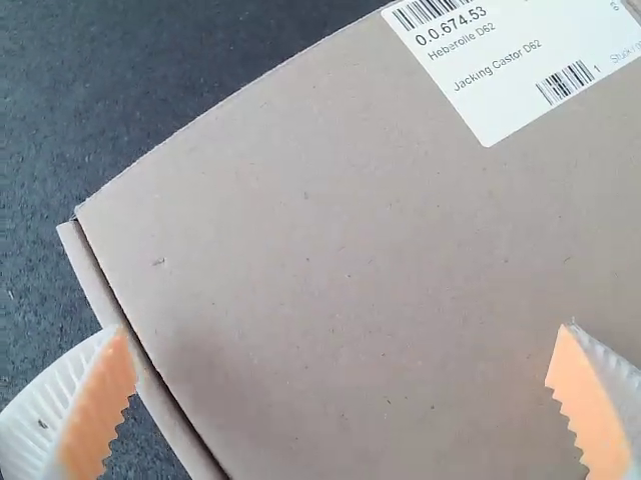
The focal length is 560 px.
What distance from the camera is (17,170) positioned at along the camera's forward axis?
23.0 cm

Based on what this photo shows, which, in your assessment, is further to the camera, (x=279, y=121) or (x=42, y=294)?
(x=42, y=294)

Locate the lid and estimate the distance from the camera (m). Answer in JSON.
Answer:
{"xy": [341, 250], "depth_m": 0.118}

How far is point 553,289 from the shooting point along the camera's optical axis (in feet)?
0.373

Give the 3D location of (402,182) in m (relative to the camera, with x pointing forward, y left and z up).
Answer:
(0.119, -0.012, 0.015)

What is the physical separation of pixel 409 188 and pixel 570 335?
0.155ft

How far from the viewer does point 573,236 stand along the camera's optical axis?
115 millimetres

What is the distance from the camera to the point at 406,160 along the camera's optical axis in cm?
12.0

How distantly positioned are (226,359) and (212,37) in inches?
6.93

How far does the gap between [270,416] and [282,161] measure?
0.056 metres

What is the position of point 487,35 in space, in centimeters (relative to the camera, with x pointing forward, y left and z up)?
(12.4, -3.5, 5.3)

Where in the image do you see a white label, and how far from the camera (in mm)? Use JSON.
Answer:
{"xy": [521, 60], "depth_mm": 122}

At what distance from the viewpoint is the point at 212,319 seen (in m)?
0.117

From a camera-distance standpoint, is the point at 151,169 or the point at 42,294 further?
the point at 42,294

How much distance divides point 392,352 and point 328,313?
16 millimetres

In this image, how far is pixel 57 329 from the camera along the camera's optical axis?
21.1 cm

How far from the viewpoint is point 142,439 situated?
19.8cm

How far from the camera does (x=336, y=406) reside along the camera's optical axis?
0.112 m
